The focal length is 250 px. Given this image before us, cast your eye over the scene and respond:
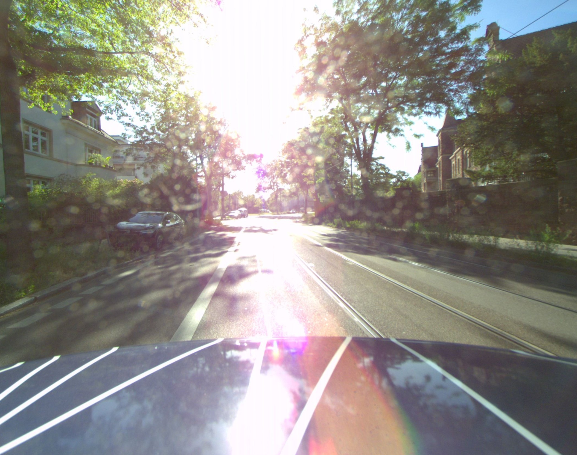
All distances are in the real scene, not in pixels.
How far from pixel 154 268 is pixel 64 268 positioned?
220 centimetres

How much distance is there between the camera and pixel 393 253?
32.0 feet

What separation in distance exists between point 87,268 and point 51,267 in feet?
3.57

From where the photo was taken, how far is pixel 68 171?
16096 millimetres

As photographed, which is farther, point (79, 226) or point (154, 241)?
point (79, 226)

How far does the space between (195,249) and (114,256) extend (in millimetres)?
3602

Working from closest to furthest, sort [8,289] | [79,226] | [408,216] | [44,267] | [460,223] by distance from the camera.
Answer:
[8,289]
[44,267]
[79,226]
[460,223]
[408,216]

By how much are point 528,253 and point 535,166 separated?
1337 cm

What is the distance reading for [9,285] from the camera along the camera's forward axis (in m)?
4.47

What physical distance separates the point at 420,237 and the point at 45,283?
12502mm

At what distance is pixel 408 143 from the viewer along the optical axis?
18.1 meters

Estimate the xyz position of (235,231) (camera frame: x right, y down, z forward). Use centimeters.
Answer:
(-430, 28, 1936)

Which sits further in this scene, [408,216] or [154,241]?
[408,216]

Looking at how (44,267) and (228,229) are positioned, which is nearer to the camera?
(44,267)

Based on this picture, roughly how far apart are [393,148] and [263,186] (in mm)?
55009

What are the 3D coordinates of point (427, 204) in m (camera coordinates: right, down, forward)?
(8.18, -1.41, 15.77)

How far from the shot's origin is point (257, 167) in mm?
75610

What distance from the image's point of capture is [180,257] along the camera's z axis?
29.7ft

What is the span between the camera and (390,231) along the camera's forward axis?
1356 cm

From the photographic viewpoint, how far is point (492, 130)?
1355 centimetres

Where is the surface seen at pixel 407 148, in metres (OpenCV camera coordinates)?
(8.24, -5.66, 18.20)

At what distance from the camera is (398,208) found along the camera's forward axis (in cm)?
1860

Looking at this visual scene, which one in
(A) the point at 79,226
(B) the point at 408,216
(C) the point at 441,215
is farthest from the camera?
(B) the point at 408,216
